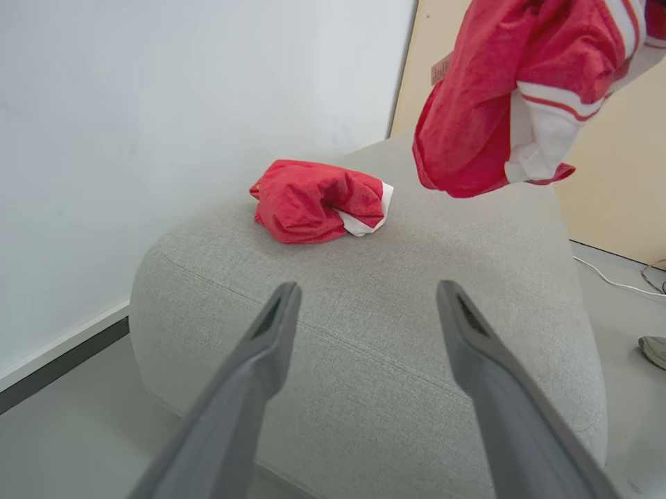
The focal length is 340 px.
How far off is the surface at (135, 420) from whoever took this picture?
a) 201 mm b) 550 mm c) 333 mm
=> b
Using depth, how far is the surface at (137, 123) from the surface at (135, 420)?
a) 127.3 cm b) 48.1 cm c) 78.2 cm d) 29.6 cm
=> b
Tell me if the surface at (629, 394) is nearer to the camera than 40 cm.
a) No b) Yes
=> a
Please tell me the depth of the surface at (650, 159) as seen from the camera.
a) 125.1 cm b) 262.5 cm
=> a
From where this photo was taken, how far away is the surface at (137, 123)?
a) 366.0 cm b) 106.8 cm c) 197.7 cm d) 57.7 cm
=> d
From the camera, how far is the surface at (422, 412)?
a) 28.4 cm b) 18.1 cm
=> a
